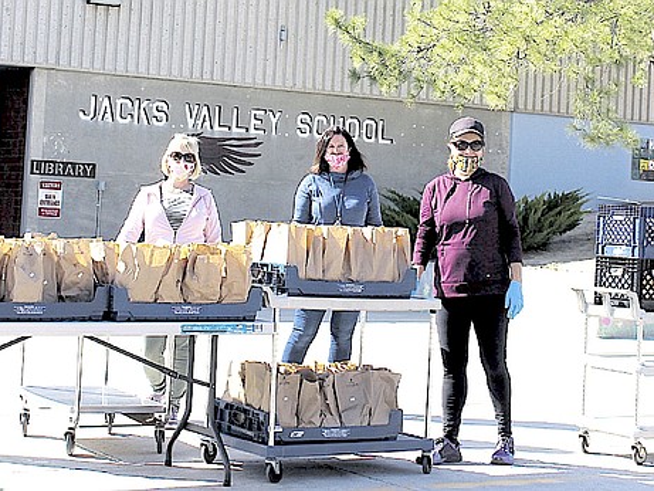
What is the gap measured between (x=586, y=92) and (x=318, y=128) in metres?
4.49

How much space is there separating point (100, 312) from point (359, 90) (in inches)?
605

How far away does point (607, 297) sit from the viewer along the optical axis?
27.8 feet

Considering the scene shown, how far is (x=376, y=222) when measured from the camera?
29.0ft

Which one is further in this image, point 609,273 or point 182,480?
point 609,273

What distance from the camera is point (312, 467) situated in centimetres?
770

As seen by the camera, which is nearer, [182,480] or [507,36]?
[182,480]

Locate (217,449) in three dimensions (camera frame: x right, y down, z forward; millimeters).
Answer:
(-590, 1100, 7429)

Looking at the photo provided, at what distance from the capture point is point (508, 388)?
8008 mm

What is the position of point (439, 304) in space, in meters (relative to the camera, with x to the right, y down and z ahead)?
(0.62, 0.33, 7.60)

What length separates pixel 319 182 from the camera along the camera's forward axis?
343 inches

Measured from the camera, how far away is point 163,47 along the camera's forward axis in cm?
2012

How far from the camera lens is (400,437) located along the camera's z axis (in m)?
7.79

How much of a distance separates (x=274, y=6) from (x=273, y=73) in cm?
101

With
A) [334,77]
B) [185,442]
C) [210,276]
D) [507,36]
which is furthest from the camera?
[334,77]

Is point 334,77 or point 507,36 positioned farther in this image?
point 334,77

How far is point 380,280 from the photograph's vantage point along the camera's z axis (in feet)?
25.1

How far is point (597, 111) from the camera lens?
19.2 metres

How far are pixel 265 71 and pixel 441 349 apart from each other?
13.4 metres

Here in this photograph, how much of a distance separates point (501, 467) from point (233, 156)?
13.6m

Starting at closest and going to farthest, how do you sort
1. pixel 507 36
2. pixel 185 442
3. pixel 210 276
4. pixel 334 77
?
pixel 210 276 → pixel 185 442 → pixel 507 36 → pixel 334 77

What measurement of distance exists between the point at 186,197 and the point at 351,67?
13.4 meters

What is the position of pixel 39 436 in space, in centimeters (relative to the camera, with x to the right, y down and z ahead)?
(-175, 116, 834)
